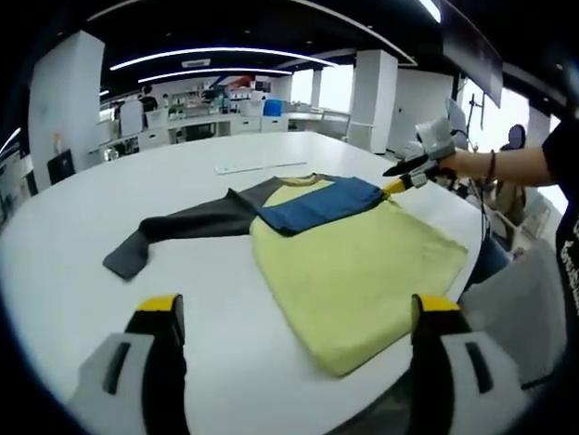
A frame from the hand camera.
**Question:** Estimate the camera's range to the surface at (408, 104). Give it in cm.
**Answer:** 376.1 cm

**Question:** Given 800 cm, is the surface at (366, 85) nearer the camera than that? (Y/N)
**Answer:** Y

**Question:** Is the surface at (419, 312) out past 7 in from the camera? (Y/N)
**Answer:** N

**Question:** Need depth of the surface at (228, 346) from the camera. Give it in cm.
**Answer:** 16.0 cm

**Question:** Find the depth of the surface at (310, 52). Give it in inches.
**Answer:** 176.4 in

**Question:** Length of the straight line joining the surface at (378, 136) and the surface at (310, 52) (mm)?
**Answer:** 3571 mm

